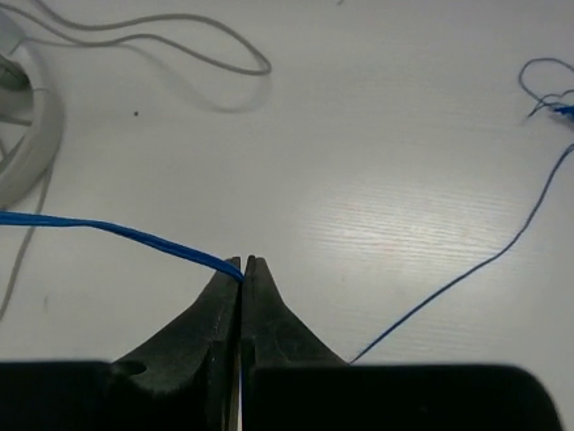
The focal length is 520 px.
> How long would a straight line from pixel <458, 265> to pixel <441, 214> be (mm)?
44
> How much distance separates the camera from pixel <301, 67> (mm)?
476
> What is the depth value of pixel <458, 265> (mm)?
417
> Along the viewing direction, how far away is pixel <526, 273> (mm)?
412
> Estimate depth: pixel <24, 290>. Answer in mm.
433
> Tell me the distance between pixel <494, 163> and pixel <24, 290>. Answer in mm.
414
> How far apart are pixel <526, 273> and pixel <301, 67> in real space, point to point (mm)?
260
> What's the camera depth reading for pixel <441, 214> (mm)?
430
